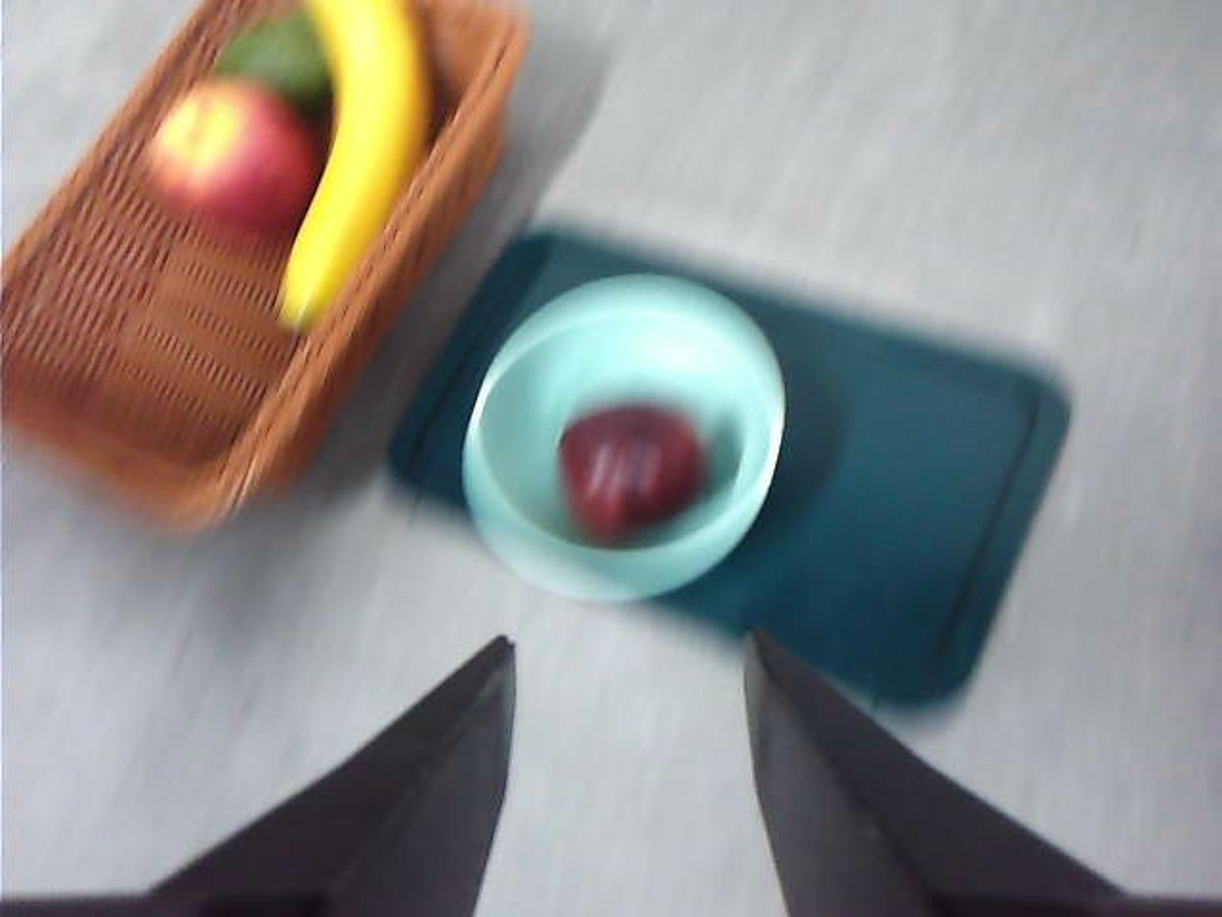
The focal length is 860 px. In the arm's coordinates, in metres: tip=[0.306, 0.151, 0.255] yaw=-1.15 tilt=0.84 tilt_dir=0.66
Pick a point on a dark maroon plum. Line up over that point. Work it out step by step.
Dark maroon plum: pixel (631, 457)
Going straight down, the gripper lands at: (777, 789)
Gap right in the picture ≈ -0.040 m
Gap up in the picture ≈ 0.108 m
Picture right, in the arm's axes = (cos(yaw), sin(yaw)) = (cos(-1.15), sin(-1.15)) = (0.408, -0.913)
Picture up, in the arm's axes = (-sin(yaw), cos(yaw)) = (0.913, 0.408)
Move = gap right × picture right + gap up × picture up = -0.040 × (0.408, -0.913) + 0.108 × (0.913, 0.408) = (0.082, 0.081) m
New position = tip + move = (0.306, 0.151) + (0.082, 0.081) = (0.388, 0.232) m
Length of the move = √(0.082² + 0.081²) = 0.115 m
Lined up to begin with (within 0.02 m)? 0.115 ≥ 0.02, so no
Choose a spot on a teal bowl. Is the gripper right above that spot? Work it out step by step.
Teal bowl: pixel (669, 342)
Going straight down, the gripper lands at: (777, 789)
Gap right in the picture ≈ -0.030 m
Gap up in the picture ≈ 0.171 m
Picture right, in the arm's axes = (cos(yaw), sin(yaw)) = (cos(-1.15), sin(-1.15)) = (0.408, -0.913)
Picture up, in the arm's axes = (-sin(yaw), cos(yaw)) = (0.913, 0.408)
Move = gap right × picture right + gap up × picture up = -0.030 × (0.408, -0.913) + 0.171 × (0.913, 0.408) = (0.144, 0.097) m
New position = tip + move = (0.306, 0.151) + (0.144, 0.097) = (0.450, 0.248) m
Length of the move = √(0.144² + 0.097²) = 0.174 m
Lined up (within 0.02 m)? 0.174 ≥ 0.02, so no
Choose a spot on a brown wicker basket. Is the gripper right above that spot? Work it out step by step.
Brown wicker basket: pixel (155, 371)
Going straight down, the gripper lands at: (777, 789)
Gap right in the picture ≈ -0.295 m
Gap up in the picture ≈ 0.197 m
Picture right, in the arm's axes = (cos(yaw), sin(yaw)) = (cos(-1.15), sin(-1.15)) = (0.408, -0.913)
Picture up, in the arm's axes = (-sin(yaw), cos(yaw)) = (0.913, 0.408)
Move = gap right × picture right + gap up × picture up = -0.295 × (0.408, -0.913) + 0.197 × (0.913, 0.408) = (0.060, 0.350) m
New position = tip + move = (0.306, 0.151) + (0.060, 0.350) = (0.366, 0.501) m
Length of the move = √(0.060² + 0.350²) = 0.355 m
Lined up (within 0.02 m)? 0.355 ≥ 0.02, so no
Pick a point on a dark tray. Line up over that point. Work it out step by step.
Dark tray: pixel (919, 449)
Going straight down, the gripper lands at: (777, 789)
Gap right in the picture ≈ 0.067 m
Gap up in the picture ≈ 0.129 m
Picture right, in the arm's axes = (cos(yaw), sin(yaw)) = (cos(-1.15), sin(-1.15)) = (0.408, -0.913)
Picture up, in the arm's axes = (-sin(yaw), cos(yaw)) = (0.913, 0.408)
Move = gap right × picture right + gap up × picture up = 0.067 × (0.408, -0.913) + 0.129 × (0.913, 0.408) = (0.145, -0.009) m
New position = tip + move = (0.306, 0.151) + (0.145, -0.009) = (0.451, 0.142) m
Length of the move = √(0.145² + (-0.009)²) = 0.145 m
Lined up to begin with (within 0.02 m)? 0.145 ≥ 0.02, so no
